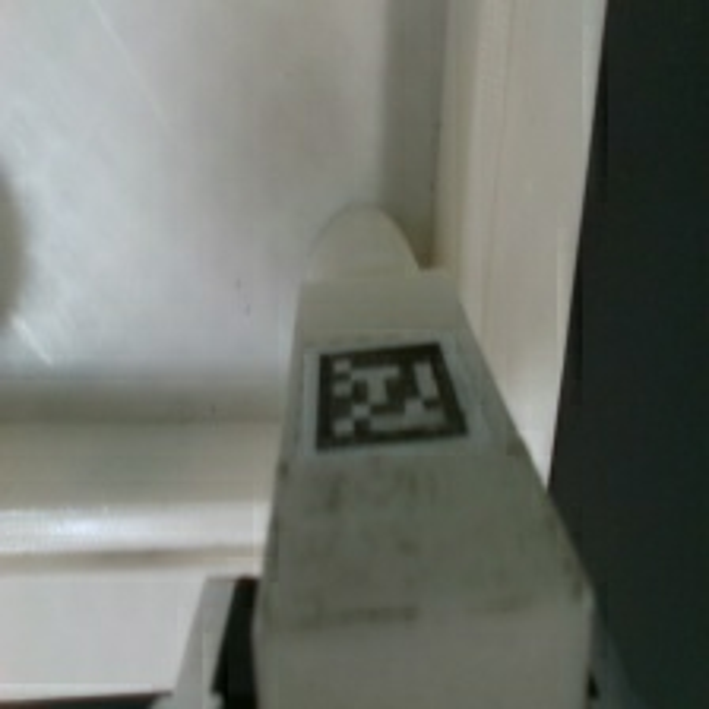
Measure the straight-line distance from the surface at (593, 359) to the surface at (61, 324). Measure in cm. A rough figure will do.
Answer: around 15 centimetres
Is the surface at (606, 466) more than 21 centimetres from where the picture was taken?
Answer: nope
what depth is the surface at (144, 305) at
Measure in cm. A rough figure will do.
Answer: around 13 centimetres
State how much farther from the camera the surface at (593, 359) is than the surface at (321, 83). Measure in cm. A rough figure will do.
Answer: around 3 centimetres
Report the depth value at the surface at (61, 324). Measure in cm. A rough figure will do.
Answer: around 13 centimetres
How much is the distance from the surface at (539, 232) to the surface at (144, 305) (cm)? A rough figure will do.
Answer: around 10 centimetres
How far from the surface at (495, 172) is the surface at (606, 466) (cm)? A rough figure will do.
Answer: around 8 centimetres
